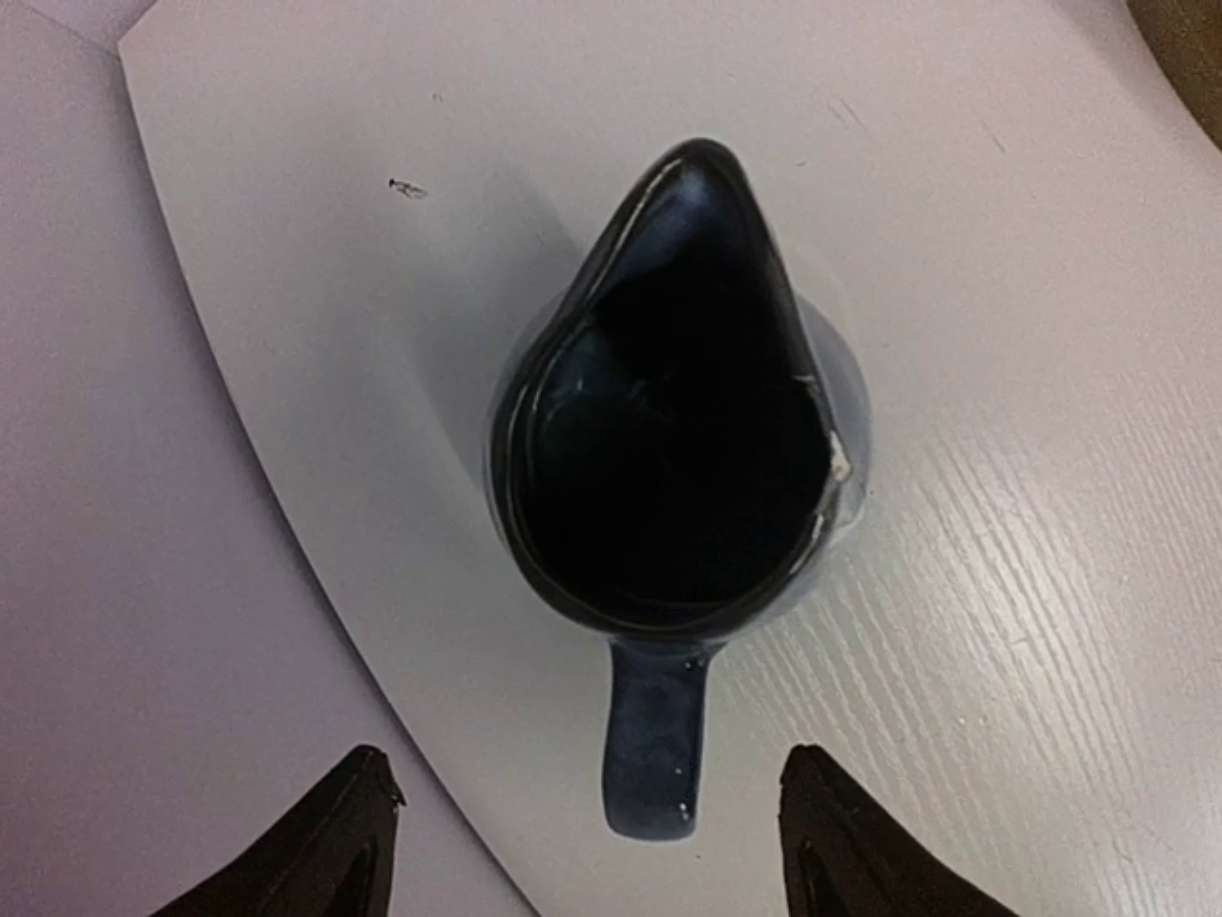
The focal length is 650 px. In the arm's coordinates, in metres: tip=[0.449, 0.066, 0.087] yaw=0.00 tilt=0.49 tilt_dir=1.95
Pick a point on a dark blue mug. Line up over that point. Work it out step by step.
Dark blue mug: pixel (732, 497)
Going straight down, the gripper lands at: (596, 770)
Gap right in the image ~ 0.021 m
Gap up in the image ~ 0.046 m
Image right, in the arm's axes = (cos(yaw), sin(yaw)) = (cos(0.00), sin(0.00)) = (1.000, 0.000)
Image up, in the arm's axes = (-sin(yaw), cos(yaw)) = (0.000, 1.000)
Move = gap right * image right + gap up * image up = 0.021 * (1.000, 0.000) + 0.046 * (0.000, 1.000) = (0.021, 0.046) m
Target = tip + move = (0.449, 0.066) + (0.021, 0.046) = (0.470, 0.112) m
Distance to move = sqrt(0.021**2 + 0.046**2) = 0.051 m
Lined up before moving (within 0.02 m)? 0.051 >= 0.02, so no
